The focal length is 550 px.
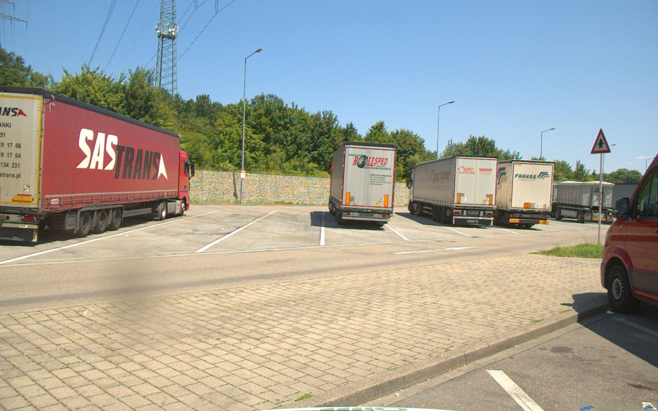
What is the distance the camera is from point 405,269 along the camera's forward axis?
11183mm

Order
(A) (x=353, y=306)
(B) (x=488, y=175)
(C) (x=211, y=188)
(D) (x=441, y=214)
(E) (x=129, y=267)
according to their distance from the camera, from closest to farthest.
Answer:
(A) (x=353, y=306), (E) (x=129, y=267), (B) (x=488, y=175), (D) (x=441, y=214), (C) (x=211, y=188)

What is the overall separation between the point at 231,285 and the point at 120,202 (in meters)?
12.4

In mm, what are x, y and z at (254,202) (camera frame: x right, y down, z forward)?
(-7102, 22, 49474)

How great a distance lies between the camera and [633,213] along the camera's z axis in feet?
25.5

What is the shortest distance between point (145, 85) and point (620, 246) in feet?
143

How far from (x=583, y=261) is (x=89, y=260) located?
1199cm

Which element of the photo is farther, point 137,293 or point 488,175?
point 488,175

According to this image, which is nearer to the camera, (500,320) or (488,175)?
(500,320)

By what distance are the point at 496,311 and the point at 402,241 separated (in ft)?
46.4

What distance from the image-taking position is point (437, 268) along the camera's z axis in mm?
11543

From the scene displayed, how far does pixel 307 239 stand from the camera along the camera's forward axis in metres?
20.5

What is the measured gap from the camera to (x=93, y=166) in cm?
1779

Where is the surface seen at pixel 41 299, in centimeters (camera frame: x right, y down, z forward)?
(-412, 131, 779)

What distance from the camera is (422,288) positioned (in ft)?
29.2

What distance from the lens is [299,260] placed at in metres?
13.8

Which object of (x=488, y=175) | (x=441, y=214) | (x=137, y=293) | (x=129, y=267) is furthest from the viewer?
(x=441, y=214)

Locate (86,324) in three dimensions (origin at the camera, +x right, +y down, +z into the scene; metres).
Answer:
(-2.66, 1.25, 5.94)

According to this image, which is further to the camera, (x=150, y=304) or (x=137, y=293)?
(x=137, y=293)

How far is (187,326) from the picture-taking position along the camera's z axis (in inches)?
236

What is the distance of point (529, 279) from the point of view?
34.1 ft

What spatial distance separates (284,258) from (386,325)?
7924mm

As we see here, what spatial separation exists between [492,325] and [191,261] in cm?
865
